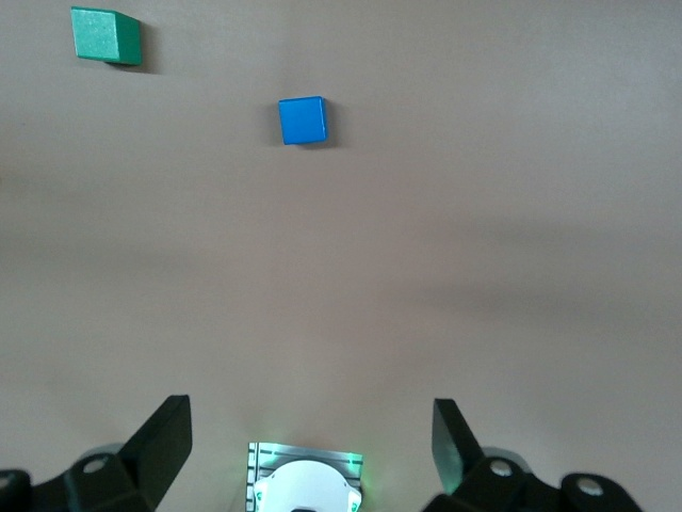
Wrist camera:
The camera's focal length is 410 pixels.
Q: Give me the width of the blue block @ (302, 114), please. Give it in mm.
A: 50 millimetres.
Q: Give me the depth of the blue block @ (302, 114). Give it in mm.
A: 466 millimetres.
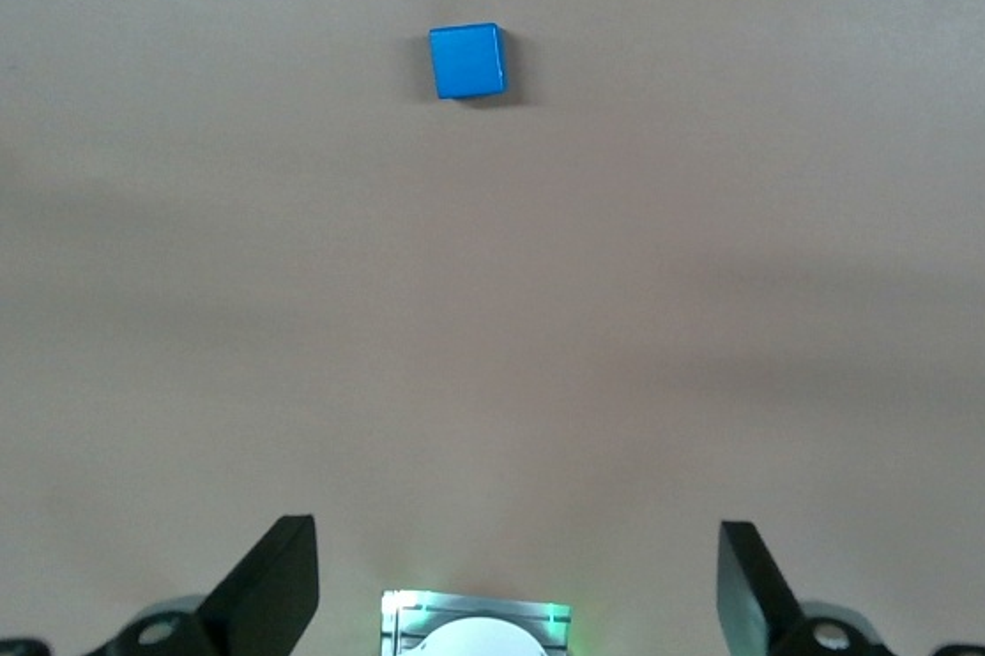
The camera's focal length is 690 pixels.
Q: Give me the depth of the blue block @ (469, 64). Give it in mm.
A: 499 millimetres.
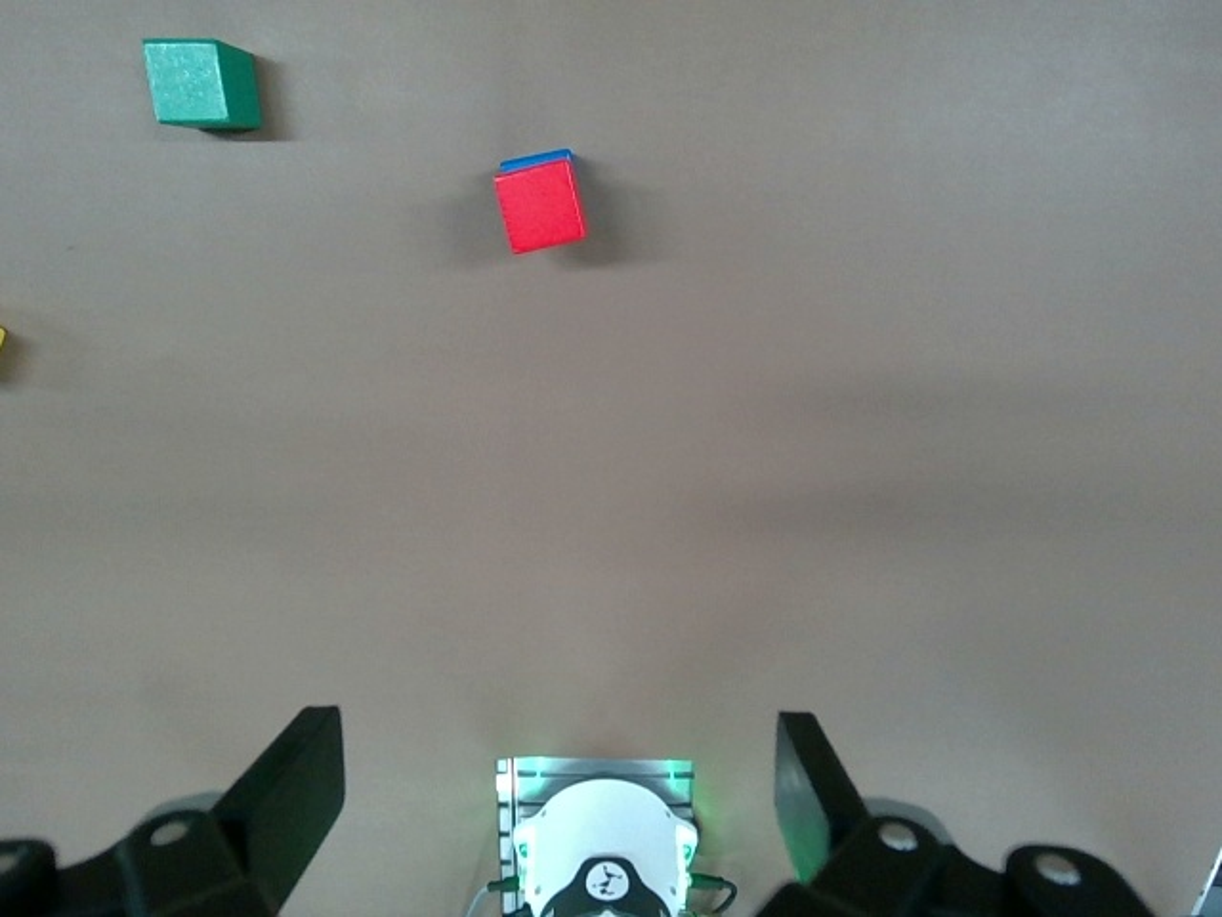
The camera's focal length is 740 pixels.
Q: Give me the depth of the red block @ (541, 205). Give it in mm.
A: 467 millimetres.
